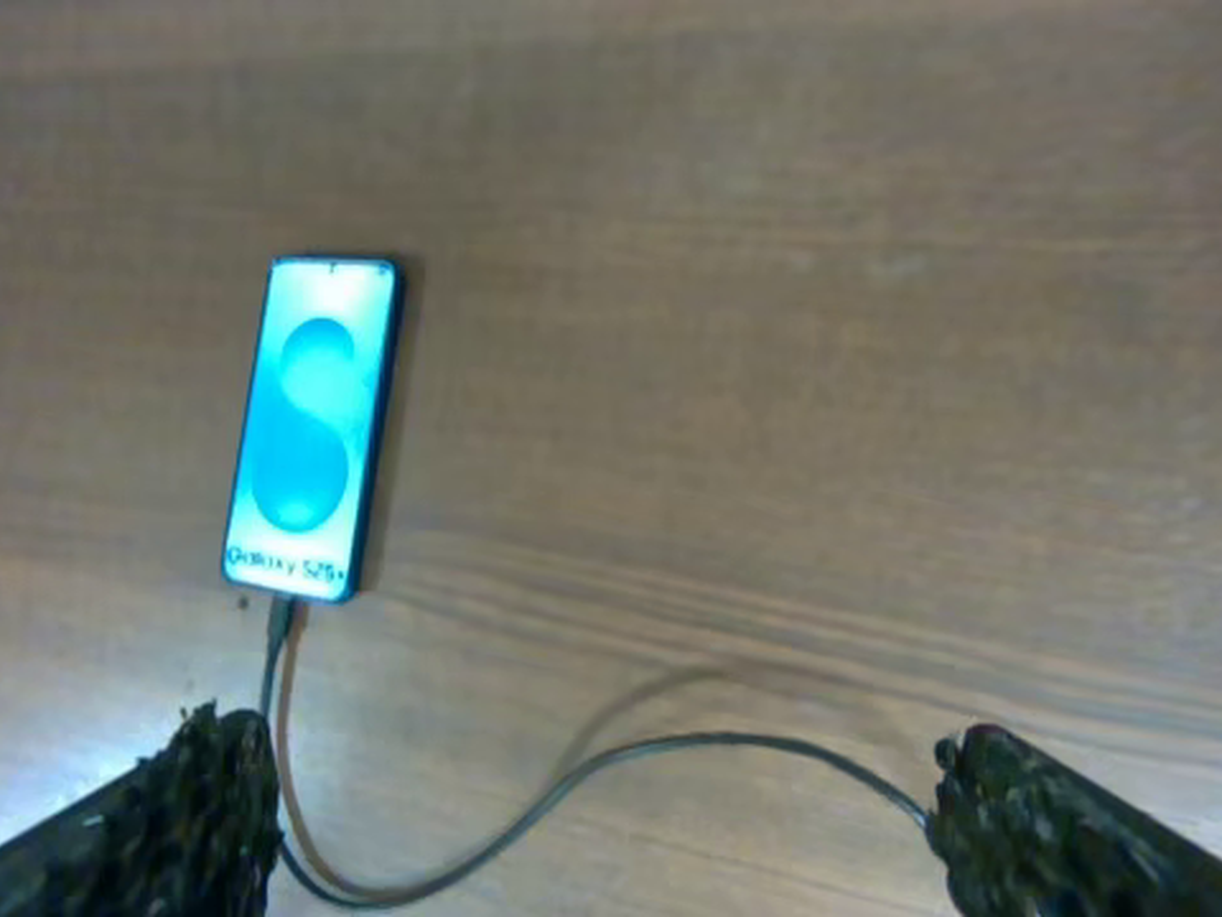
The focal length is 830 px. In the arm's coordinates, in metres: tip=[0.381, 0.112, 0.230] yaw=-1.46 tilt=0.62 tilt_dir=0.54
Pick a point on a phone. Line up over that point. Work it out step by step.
Phone: at (327, 347)
Going straight down, the gripper lands at: (797, 622)
Offset right in the picture ≈ -0.214 m
Offset up in the picture ≈ 0.120 m
Picture right, in the arm's axes = (cos(yaw), sin(yaw)) = (cos(-1.46), sin(-1.46)) = (0.111, -0.994)
Picture up, in the arm's axes = (-sin(yaw), cos(yaw)) = (0.994, 0.111)
Move = offset right * picture right + offset up * picture up = -0.214 * (0.111, -0.994) + 0.120 * (0.994, 0.111) = (0.096, 0.226) m
Goal = tip + move = (0.381, 0.112) + (0.096, 0.226) = (0.477, 0.338) m
Distance to move = sqrt(0.096^2 + 0.226^2) = 0.246 m
Lined up already (within 0.02 m)? 0.246 >= 0.02, so no
